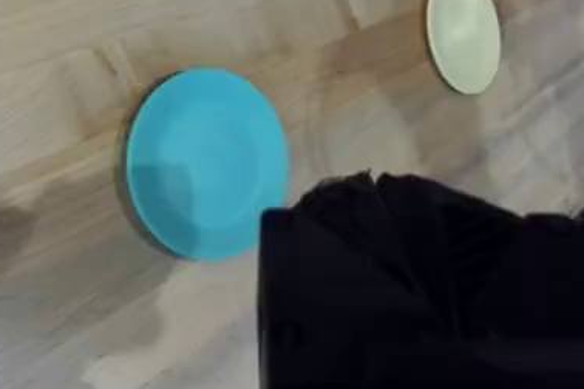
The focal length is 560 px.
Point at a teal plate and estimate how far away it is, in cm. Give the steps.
Location: (207, 145)
Opposite edges: (207, 70), (207, 260)
Size in the image = 260 - 70 = 190 px
Real size ≈ 11.3 cm
Distance = focal length * real size / size in the image = 560 * 11.3 / 190 = 33.3 cm
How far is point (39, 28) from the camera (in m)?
0.288
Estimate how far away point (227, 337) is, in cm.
34.6
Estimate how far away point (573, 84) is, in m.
0.656
